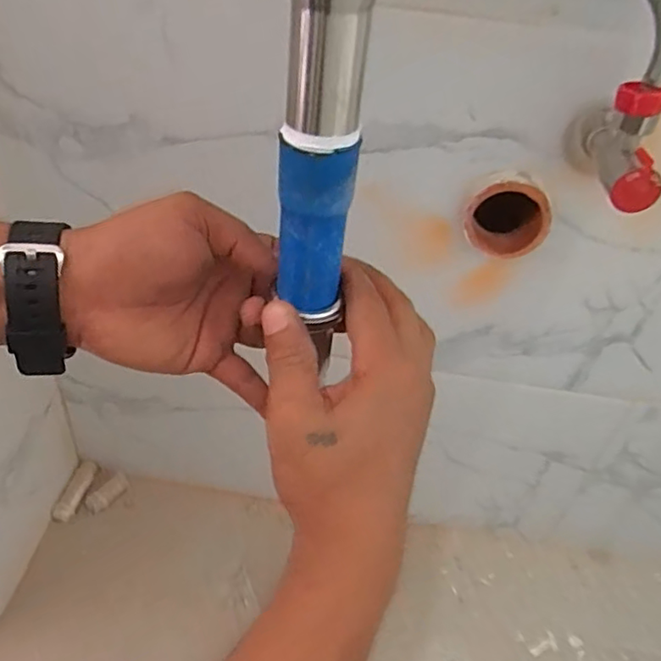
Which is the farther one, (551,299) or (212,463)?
(212,463)

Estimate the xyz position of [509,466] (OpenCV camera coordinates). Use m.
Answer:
(0.193, 0.146, 0.640)

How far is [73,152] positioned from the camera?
18.27 inches

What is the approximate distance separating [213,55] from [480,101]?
187mm

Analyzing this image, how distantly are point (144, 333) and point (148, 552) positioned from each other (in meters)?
0.46

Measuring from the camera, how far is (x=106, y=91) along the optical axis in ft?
1.41

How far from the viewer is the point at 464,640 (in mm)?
635

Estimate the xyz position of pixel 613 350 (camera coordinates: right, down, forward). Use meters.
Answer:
(0.249, 0.018, 0.524)

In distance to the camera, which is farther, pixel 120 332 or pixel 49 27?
pixel 49 27

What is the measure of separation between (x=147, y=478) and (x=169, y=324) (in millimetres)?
487

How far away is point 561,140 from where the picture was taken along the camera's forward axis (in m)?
0.41

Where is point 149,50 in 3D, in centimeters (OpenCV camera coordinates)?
(-12.6, -19.5, 41.4)

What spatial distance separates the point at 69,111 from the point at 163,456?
41.1 cm

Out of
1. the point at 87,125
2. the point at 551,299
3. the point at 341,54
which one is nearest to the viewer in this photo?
the point at 341,54

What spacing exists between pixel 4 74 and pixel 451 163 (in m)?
0.33

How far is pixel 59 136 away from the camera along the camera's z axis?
1.496ft

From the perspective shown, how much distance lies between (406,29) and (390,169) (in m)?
0.10

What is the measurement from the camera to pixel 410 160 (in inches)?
17.16

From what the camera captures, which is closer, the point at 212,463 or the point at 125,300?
the point at 125,300

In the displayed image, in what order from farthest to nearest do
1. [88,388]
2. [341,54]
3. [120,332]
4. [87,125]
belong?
[88,388] → [87,125] → [120,332] → [341,54]

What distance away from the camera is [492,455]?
0.63 meters

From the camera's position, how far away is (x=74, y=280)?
11.01 inches

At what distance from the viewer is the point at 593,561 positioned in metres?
0.70
